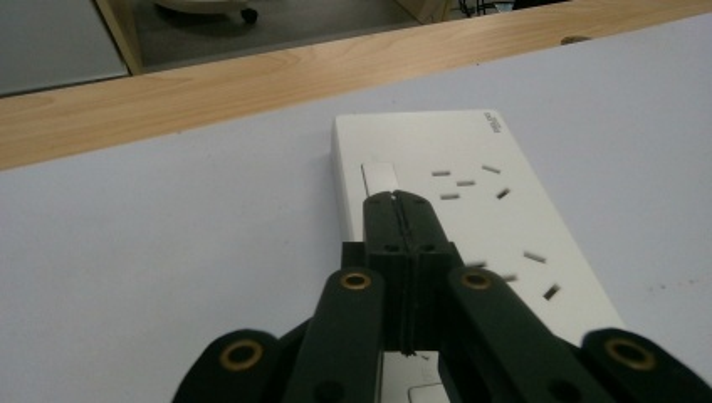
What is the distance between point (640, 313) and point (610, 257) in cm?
2.6

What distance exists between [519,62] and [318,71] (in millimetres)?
149

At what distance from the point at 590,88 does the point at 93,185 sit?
1.004 ft

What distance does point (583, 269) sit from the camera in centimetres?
13.3

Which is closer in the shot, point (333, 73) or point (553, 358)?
point (553, 358)

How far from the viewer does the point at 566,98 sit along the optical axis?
241mm

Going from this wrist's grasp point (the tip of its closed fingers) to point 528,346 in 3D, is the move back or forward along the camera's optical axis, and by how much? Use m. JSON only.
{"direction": "back", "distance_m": 0.058}

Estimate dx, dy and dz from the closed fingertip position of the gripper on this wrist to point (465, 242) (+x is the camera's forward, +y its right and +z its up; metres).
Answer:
(0.022, 0.031, -0.008)

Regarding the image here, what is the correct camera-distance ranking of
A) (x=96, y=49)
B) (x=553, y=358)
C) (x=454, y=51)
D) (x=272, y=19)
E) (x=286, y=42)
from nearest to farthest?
(x=553, y=358)
(x=454, y=51)
(x=96, y=49)
(x=286, y=42)
(x=272, y=19)

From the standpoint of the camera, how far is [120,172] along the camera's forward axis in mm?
179

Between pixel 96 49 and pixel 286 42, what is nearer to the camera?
pixel 96 49

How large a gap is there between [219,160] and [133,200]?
43 mm

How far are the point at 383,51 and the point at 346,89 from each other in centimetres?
6.4

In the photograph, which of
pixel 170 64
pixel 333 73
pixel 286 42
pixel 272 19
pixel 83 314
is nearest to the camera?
pixel 83 314

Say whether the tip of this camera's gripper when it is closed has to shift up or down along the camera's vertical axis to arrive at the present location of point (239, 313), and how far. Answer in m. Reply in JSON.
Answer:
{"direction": "down", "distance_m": 0.035}

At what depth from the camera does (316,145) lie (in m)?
0.199

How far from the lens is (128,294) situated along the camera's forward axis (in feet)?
0.465

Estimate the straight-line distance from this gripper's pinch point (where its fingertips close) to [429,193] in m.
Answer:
0.043

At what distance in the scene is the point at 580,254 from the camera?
0.137 metres

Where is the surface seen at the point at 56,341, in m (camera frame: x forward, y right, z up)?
(0.130, -0.108, -0.050)

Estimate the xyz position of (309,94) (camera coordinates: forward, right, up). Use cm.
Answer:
(26.1, -3.4, 7.7)

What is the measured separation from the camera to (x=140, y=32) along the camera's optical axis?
1.435 metres

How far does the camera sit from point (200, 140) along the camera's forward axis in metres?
0.196

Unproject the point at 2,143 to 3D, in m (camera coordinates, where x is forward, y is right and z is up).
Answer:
(0.213, -0.208, 0.034)

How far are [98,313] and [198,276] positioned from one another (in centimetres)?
3.7

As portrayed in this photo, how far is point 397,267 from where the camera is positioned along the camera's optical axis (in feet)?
0.262

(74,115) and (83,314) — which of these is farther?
(74,115)
